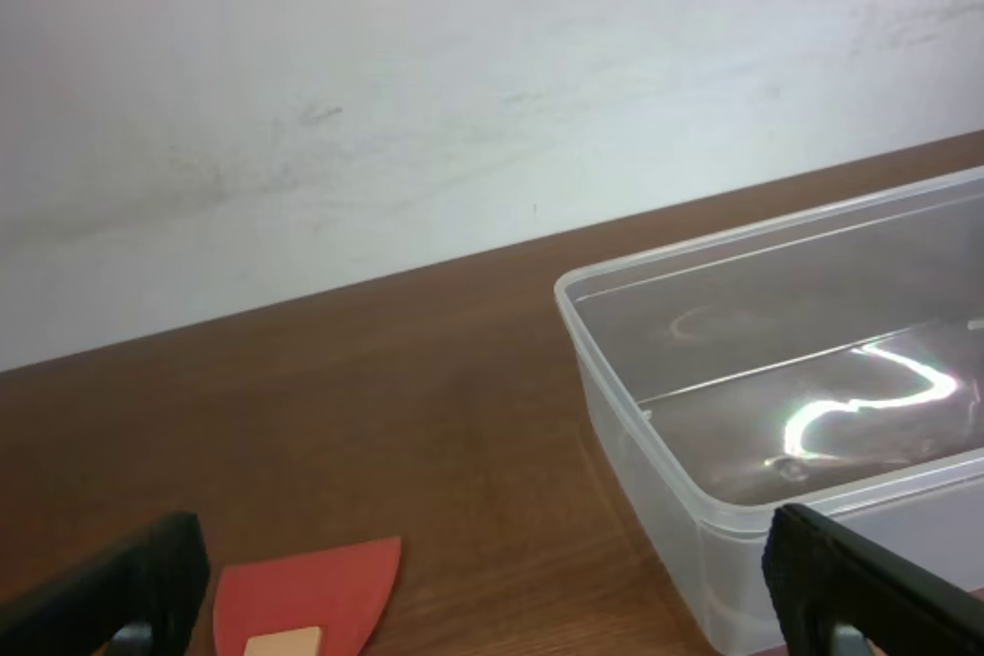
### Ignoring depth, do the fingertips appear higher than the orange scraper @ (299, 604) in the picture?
Yes.

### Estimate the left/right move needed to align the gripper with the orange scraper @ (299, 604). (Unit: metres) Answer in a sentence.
The lateral move that lines the hand up with the orange scraper @ (299, 604) is 0.092 metres left.

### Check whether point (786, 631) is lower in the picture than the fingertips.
Yes.

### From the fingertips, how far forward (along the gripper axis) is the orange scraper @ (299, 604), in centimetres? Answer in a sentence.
Measured along the approach axis, the fingertips are short of the orange scraper @ (299, 604) by 12.6 centimetres.

